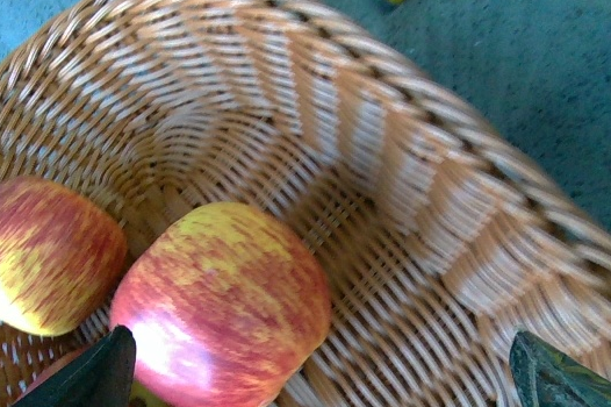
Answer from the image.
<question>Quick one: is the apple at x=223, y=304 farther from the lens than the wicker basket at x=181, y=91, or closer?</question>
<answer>closer</answer>
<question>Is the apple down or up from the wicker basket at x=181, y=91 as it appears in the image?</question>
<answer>down</answer>
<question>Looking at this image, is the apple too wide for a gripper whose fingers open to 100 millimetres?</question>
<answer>no</answer>
